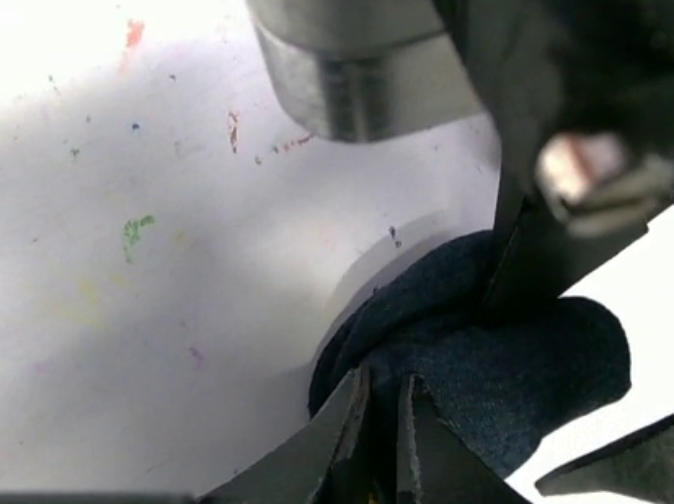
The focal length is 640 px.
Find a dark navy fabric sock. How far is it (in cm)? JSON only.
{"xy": [508, 380], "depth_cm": 15.5}
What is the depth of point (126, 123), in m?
0.127
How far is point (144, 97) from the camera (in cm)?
12.9
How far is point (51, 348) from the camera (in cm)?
12.1
